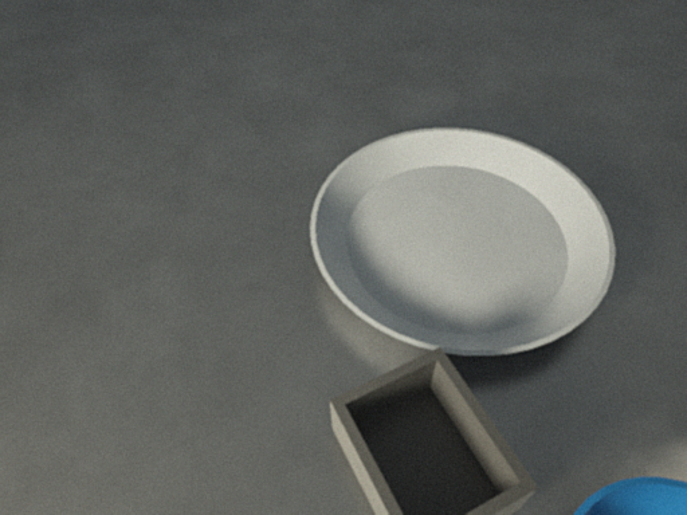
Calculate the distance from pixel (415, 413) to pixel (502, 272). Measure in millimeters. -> 108
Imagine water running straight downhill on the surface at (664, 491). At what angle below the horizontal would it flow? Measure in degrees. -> 70
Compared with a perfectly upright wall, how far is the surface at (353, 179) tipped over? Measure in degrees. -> 50
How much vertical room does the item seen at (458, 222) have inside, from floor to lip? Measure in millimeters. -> 16
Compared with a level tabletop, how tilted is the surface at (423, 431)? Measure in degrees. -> 0
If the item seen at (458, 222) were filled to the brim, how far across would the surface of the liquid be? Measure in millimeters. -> 178
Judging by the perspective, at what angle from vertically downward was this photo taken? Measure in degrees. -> 38
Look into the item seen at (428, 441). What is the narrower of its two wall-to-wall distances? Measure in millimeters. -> 50
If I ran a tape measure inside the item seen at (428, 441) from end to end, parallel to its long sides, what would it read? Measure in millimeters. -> 64
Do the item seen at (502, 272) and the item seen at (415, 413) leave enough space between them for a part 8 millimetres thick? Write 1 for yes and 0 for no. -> 0
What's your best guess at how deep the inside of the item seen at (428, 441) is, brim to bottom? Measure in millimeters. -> 31
